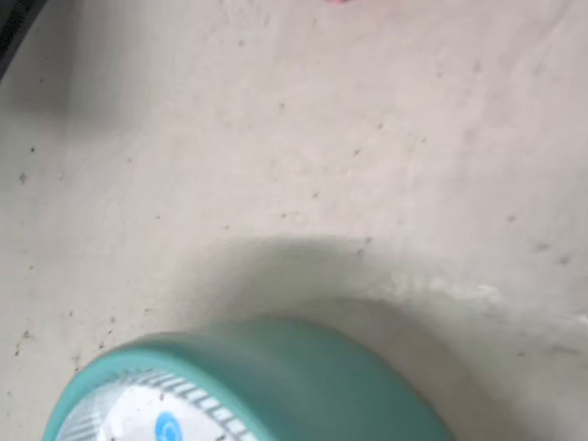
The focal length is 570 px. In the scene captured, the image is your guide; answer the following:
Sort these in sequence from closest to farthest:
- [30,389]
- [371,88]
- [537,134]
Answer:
1. [537,134]
2. [371,88]
3. [30,389]

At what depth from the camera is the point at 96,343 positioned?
0.201 meters

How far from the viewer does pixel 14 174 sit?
23.8 centimetres

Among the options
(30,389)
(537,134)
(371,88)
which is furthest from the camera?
(30,389)

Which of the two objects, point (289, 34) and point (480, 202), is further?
point (289, 34)

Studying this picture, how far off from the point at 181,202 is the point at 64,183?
0.065 m

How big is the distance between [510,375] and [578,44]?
55 millimetres

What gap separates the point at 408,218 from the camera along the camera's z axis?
0.113 metres

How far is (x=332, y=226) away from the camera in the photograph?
4.97 inches

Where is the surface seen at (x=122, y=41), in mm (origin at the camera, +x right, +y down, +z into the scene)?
(-48, -47, 180)

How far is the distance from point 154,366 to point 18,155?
14.8cm

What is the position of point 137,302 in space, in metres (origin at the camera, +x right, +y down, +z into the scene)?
(-0.046, 0.024, 0.182)

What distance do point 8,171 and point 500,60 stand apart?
0.202 meters

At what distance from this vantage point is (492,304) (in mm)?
101

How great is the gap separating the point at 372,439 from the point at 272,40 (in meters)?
0.086

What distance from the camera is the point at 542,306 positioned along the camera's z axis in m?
0.094

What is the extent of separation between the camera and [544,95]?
93 mm

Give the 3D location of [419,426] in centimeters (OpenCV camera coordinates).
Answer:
(2.5, 3.7, 10.5)

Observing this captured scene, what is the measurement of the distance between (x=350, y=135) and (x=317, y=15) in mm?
25

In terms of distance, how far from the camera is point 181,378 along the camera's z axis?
0.363 feet

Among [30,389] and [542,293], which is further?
[30,389]

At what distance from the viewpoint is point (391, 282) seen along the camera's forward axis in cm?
11.6
